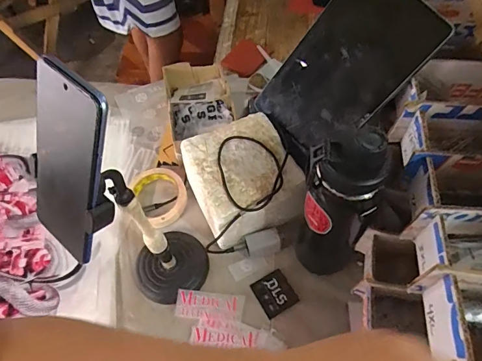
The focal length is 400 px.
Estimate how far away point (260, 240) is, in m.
0.562
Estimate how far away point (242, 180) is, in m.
0.533
